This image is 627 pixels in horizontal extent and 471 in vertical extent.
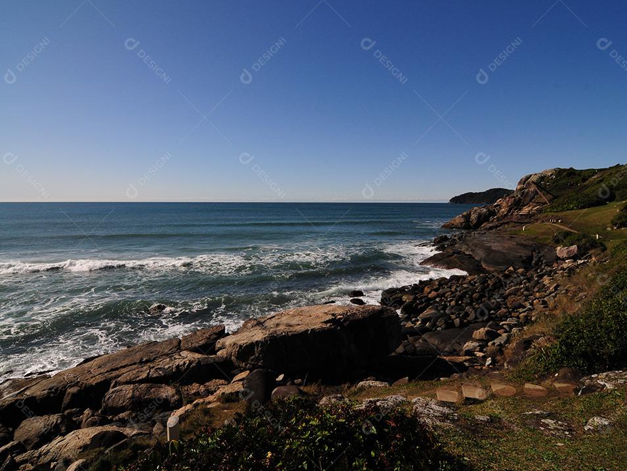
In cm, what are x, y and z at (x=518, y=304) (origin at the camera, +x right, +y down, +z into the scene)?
(1199, 404, 1741)

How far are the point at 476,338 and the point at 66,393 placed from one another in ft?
55.3

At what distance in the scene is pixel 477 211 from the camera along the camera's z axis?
6698 cm

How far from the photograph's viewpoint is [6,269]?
3199cm

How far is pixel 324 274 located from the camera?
2952 cm

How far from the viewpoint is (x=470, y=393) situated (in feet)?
25.7

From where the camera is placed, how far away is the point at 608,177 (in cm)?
5049

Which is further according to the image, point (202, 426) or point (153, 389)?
point (153, 389)

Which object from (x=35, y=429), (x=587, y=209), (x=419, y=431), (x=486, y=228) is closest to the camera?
(x=419, y=431)

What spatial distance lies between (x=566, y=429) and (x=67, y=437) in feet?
38.1

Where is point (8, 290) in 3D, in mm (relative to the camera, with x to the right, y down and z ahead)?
(-24532, 4419, 25420)

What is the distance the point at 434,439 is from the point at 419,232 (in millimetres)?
63597

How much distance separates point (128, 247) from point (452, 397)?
47.9 meters

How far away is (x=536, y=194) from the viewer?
59531 millimetres

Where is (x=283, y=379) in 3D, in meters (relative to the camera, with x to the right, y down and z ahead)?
(-1.08, 5.31, 11.28)

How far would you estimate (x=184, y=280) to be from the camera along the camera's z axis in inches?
1108

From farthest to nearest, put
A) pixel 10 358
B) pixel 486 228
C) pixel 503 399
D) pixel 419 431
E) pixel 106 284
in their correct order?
pixel 486 228 → pixel 106 284 → pixel 10 358 → pixel 503 399 → pixel 419 431

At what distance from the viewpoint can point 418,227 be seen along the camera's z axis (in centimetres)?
7620

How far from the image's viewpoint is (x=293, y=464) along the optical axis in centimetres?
409

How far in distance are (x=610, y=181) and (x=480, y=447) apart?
192 ft

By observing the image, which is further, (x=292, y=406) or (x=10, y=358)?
(x=10, y=358)

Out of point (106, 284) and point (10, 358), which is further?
point (106, 284)

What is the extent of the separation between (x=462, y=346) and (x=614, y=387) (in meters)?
7.46
